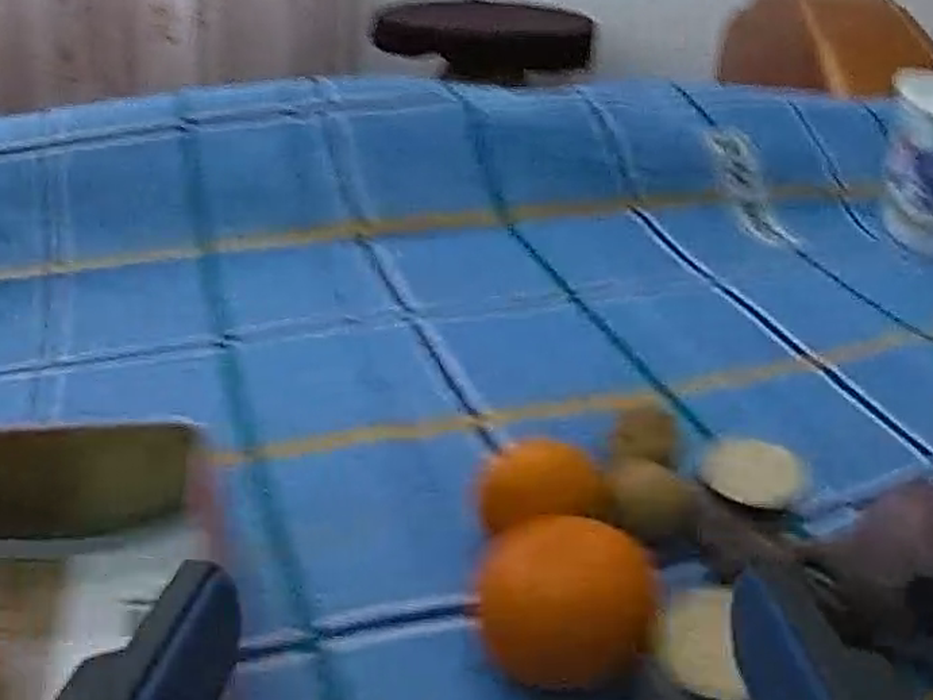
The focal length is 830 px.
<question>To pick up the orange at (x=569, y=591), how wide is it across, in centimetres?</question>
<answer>4 centimetres</answer>
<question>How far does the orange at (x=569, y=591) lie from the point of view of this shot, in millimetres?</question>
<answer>184 millimetres</answer>
